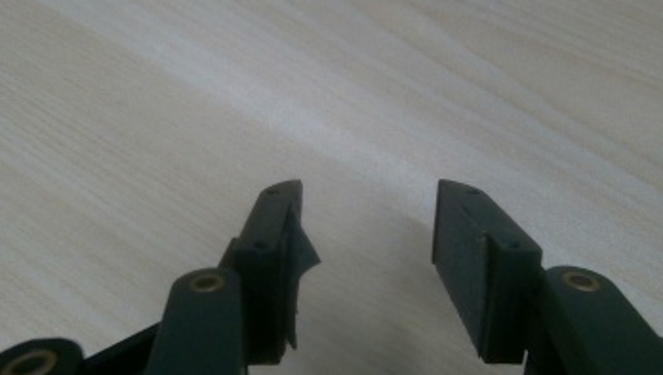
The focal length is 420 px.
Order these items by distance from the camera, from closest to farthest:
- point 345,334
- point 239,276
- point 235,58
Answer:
point 239,276
point 345,334
point 235,58

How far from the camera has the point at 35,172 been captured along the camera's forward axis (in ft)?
0.476

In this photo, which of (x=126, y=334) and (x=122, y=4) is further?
(x=122, y=4)

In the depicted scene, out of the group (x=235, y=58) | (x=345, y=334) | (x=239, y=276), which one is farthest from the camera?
(x=235, y=58)

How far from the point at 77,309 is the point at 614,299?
0.147 m

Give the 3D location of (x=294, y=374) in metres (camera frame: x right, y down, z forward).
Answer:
(-0.011, 0.057, 0.127)

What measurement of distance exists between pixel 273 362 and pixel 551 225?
0.325 ft

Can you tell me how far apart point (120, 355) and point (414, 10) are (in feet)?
0.451

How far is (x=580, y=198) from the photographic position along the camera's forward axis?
0.131 meters

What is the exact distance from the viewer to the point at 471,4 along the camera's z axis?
14.6cm

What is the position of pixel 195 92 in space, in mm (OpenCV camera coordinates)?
(-48, -34, 147)

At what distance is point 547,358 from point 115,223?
0.131m

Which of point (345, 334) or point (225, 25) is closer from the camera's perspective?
point (345, 334)

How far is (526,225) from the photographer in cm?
13.1

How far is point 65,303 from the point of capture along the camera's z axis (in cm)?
13.5

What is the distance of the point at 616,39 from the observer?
14.1cm

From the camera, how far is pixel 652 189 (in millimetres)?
131

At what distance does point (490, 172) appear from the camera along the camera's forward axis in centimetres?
13.5

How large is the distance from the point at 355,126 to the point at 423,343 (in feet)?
0.238

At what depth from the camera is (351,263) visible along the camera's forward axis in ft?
0.434

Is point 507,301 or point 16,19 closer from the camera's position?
point 507,301

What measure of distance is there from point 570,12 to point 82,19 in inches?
7.04

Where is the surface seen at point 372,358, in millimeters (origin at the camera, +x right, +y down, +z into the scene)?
(13, 52, 126)
